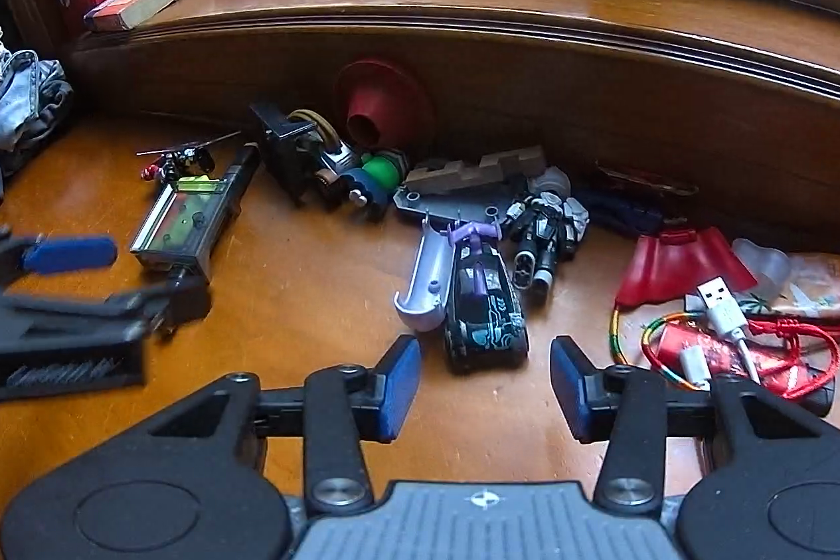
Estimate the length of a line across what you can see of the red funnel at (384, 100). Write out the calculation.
Physical size ≈ 5.0 cm
Edge pixels: (382, 149), (386, 60)
Apparent size = √((386 − 382)² + (149 − 60)²) = 89 px
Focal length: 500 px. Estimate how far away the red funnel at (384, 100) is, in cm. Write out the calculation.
Distance from the camera = focal length × physical size / apparent size = 500 × 5.0 / 89 = 28.1 cm
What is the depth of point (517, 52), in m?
0.227
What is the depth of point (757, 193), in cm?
22.2
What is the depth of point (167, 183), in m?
0.276
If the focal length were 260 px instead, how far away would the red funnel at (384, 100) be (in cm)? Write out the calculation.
Distance from the camera = focal length × physical size / apparent size = 260 × 5.0 / 89 = 14.6 cm
